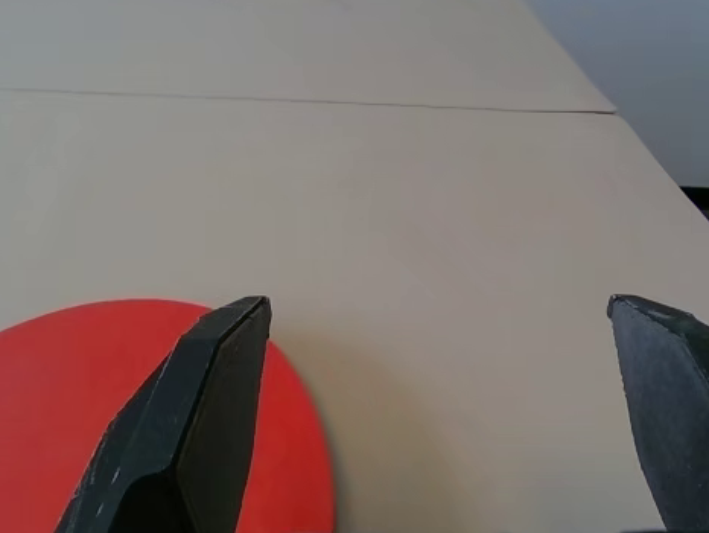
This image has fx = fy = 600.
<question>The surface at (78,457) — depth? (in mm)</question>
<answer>Approximately 186 millimeters.</answer>
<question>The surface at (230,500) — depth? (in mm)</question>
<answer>Approximately 99 millimeters.</answer>
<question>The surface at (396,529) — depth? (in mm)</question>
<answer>Approximately 178 millimeters.</answer>
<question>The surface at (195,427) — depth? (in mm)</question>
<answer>Approximately 85 millimeters.</answer>
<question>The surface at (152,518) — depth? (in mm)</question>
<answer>Approximately 79 millimeters.</answer>
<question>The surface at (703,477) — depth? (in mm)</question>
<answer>Approximately 82 millimeters.</answer>
